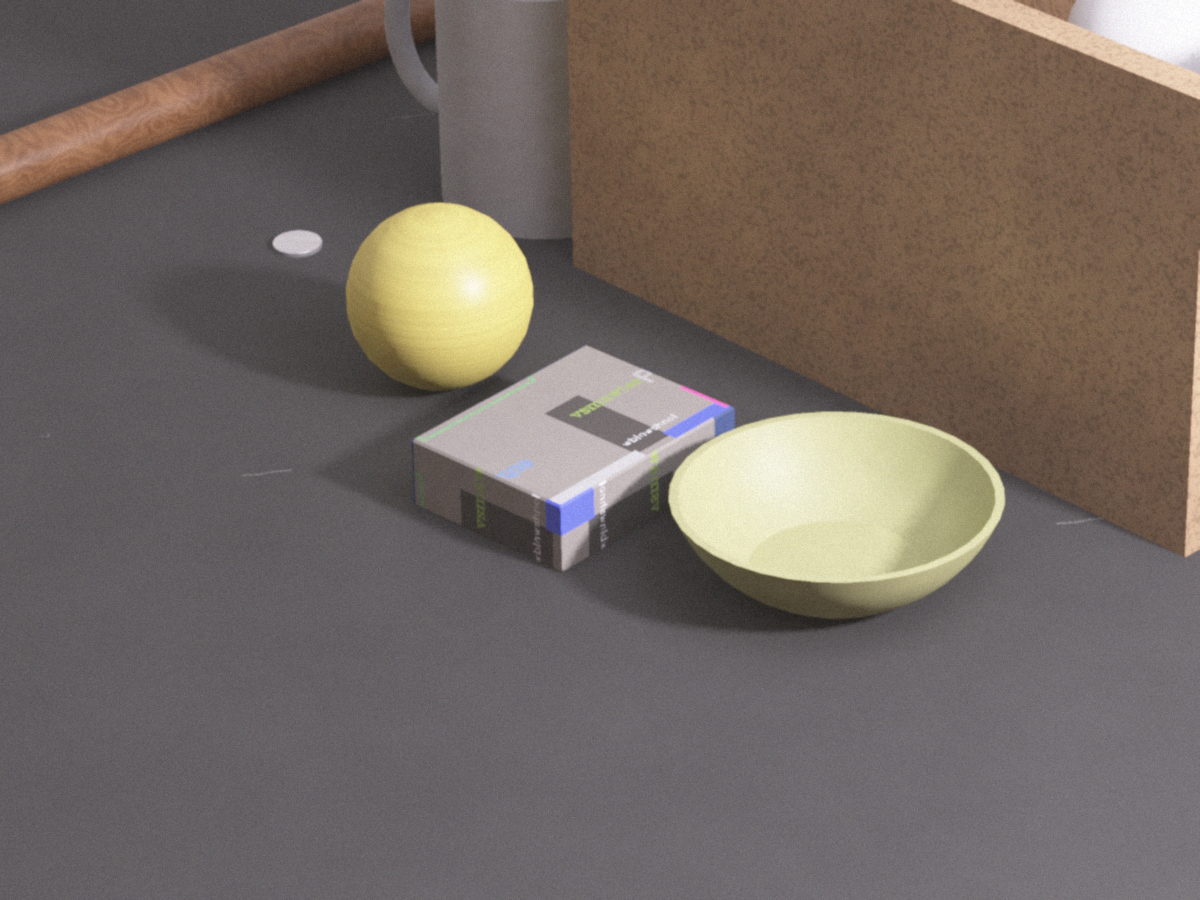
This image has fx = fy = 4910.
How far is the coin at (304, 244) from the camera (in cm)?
184.1
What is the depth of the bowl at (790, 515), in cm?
162.2
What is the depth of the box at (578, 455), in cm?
175.1
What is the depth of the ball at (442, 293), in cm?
174.2
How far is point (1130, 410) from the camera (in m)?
1.645
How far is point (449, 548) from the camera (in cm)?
166.5
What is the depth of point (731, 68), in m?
1.733
